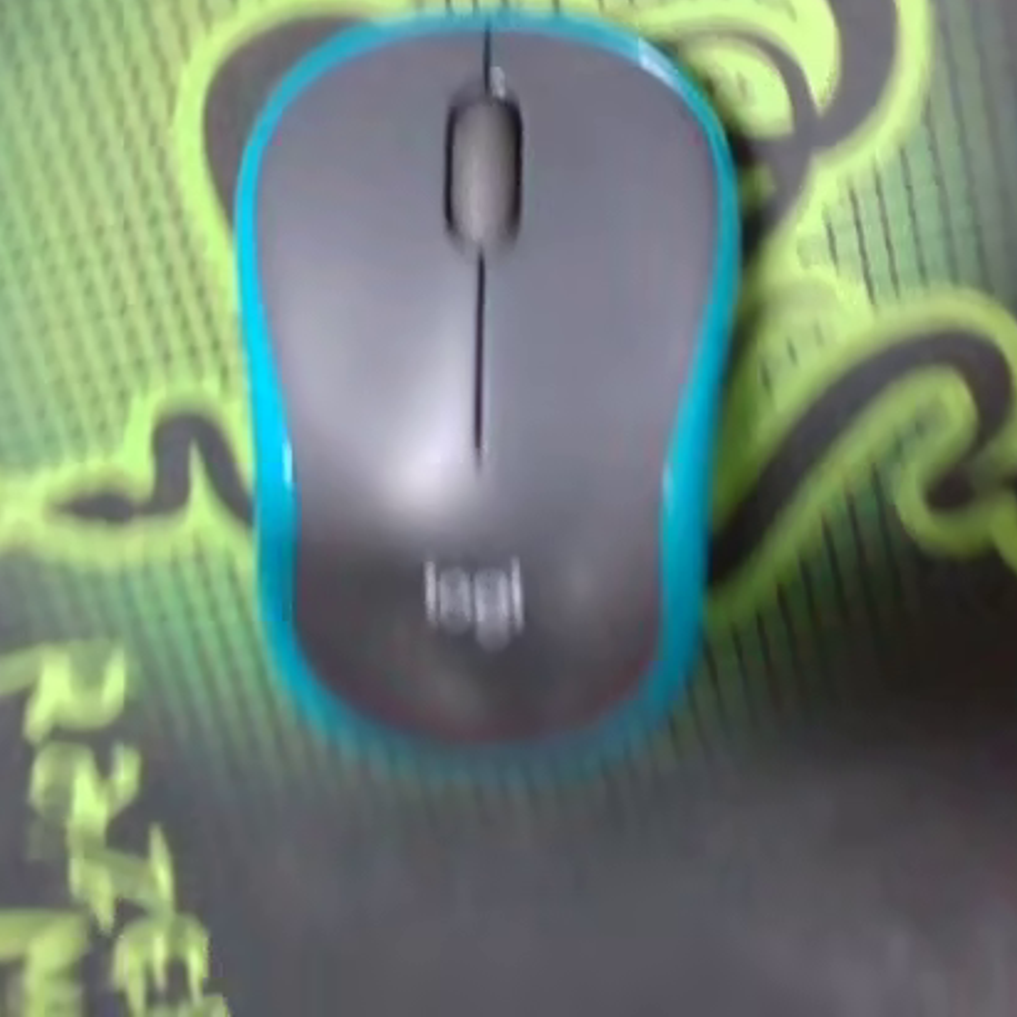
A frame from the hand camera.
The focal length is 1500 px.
Quick check: the mouse located at (486, 206) wider than 20 mm? yes
Please report the distance between the lens and the mouse located at (486, 206). Measure in mm. 164 mm
Okay, and how long is the mouse located at (486, 206) in mm? 83 mm
